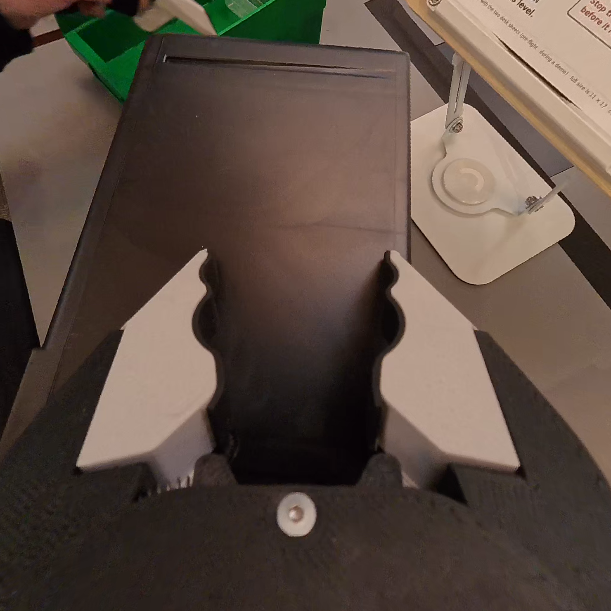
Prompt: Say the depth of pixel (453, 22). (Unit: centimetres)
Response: 24.2 centimetres

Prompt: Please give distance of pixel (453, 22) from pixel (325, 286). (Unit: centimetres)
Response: 25.3 centimetres

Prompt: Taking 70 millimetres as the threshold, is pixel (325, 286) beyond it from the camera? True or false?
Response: true

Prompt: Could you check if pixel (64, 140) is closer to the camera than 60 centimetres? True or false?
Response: true

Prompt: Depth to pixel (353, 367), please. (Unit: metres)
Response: 0.136 metres

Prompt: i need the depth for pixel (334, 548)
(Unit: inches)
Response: 1.9 inches

